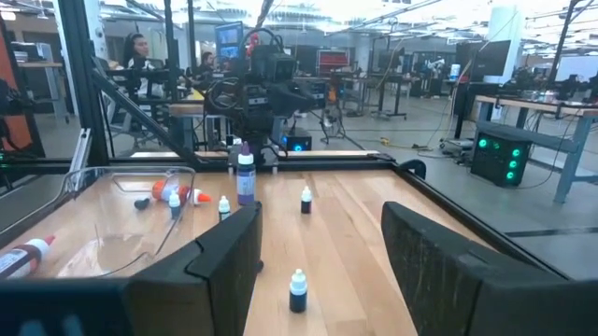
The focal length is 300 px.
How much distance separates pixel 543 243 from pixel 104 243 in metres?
2.811

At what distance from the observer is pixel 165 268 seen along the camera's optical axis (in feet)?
0.194

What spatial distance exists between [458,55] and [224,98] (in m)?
4.268

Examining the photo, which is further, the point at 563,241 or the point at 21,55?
the point at 21,55

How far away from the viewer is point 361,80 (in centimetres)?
477.4

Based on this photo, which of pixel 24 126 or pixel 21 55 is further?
pixel 21 55

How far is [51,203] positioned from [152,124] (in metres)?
0.257

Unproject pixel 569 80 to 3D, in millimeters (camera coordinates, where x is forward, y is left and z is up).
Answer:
(2971, -2672, 858)

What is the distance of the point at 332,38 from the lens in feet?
15.103

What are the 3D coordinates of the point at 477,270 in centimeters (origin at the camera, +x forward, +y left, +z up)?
(6.1, -3.6, -2.1)

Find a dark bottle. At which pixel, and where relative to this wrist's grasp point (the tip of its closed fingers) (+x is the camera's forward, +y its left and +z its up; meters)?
(297, 289), offset (0.209, 0.012, -0.110)

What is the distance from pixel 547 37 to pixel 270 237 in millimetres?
4670

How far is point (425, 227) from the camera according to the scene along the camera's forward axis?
3.27 inches

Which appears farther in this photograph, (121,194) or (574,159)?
(574,159)

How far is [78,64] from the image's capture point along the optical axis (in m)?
0.651

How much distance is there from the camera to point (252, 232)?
85 millimetres

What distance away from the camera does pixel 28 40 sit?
3.771 m

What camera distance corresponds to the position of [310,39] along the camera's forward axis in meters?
4.541
